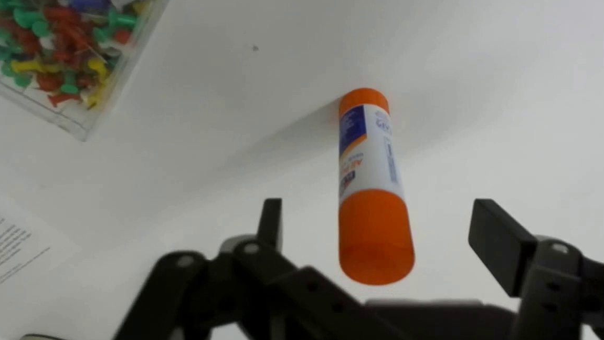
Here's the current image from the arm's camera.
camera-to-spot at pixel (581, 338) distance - 7.5 cm
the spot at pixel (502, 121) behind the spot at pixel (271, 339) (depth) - 10.7 cm
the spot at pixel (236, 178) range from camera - 24.9 cm
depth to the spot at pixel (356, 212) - 14.0 cm
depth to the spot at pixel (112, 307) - 37.0 cm
